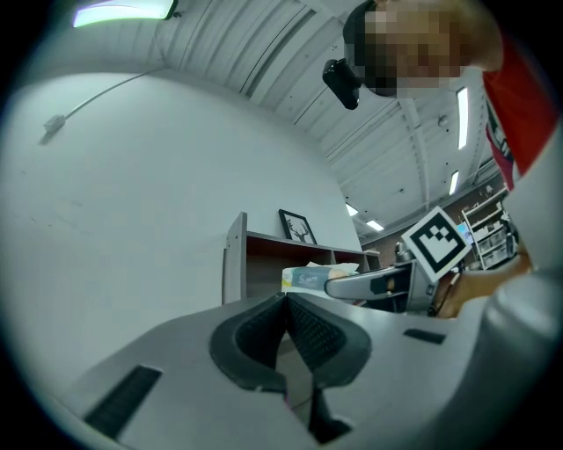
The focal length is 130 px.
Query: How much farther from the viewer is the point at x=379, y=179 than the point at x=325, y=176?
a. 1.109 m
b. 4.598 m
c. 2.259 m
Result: a
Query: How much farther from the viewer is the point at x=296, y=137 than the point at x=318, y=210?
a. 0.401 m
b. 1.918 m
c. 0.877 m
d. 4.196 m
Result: a
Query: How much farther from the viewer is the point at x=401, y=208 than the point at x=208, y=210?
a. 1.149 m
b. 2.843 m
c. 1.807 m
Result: b
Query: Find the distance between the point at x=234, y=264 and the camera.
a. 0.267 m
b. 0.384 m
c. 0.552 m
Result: a
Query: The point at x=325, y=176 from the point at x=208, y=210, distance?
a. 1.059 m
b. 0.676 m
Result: a
